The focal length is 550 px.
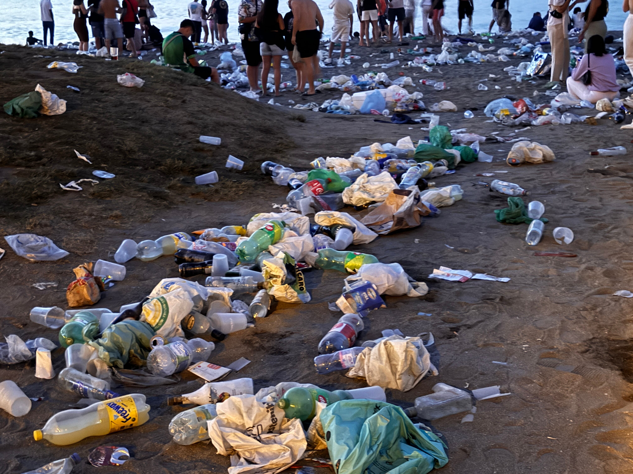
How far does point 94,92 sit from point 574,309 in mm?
6084

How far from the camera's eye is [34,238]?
378 cm

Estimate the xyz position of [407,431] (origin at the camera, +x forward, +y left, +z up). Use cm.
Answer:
(191, -32, -68)

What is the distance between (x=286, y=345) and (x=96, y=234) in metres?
2.15

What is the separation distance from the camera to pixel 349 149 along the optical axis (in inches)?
259

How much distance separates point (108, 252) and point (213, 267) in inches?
36.5

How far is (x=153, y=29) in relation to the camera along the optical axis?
49.8 ft

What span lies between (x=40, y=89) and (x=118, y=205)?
225 centimetres

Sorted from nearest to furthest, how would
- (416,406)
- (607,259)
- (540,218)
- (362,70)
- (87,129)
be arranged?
(416,406) → (607,259) → (540,218) → (87,129) → (362,70)

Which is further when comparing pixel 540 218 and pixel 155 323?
pixel 540 218

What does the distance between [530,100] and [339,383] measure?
24.4ft

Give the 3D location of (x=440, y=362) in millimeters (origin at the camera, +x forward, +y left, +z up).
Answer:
(2492, -565, -570)

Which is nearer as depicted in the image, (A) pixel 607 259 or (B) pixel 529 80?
(A) pixel 607 259

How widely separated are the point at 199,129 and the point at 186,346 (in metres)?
4.47

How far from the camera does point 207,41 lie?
17.2 meters

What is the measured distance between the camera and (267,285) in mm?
3180

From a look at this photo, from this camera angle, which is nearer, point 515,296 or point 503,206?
point 515,296

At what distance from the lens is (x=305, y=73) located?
9953 millimetres

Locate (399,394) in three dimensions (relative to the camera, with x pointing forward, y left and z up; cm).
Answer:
(231, -35, -66)

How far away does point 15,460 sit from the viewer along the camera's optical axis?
1.98 metres

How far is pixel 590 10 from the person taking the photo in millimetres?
7953

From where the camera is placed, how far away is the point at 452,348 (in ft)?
8.50

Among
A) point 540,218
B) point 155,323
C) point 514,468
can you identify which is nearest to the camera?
point 514,468
